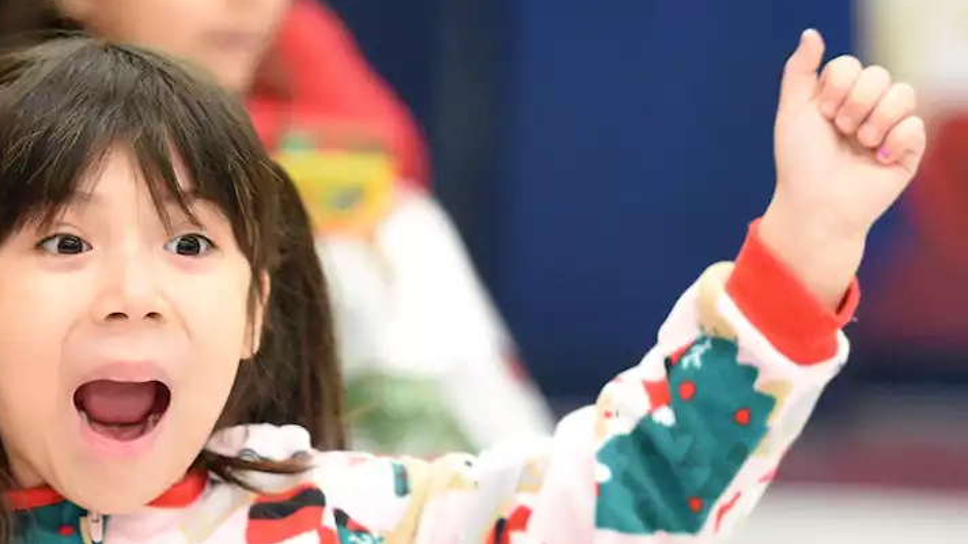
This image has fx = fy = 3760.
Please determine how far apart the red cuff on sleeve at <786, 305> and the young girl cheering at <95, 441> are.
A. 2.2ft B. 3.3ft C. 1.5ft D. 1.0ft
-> D
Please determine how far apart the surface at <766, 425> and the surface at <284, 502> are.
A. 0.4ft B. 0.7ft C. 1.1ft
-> B
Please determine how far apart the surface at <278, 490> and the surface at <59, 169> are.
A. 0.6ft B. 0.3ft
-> A
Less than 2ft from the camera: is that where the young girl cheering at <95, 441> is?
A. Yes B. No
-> B
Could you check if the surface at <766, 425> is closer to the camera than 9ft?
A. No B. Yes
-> B
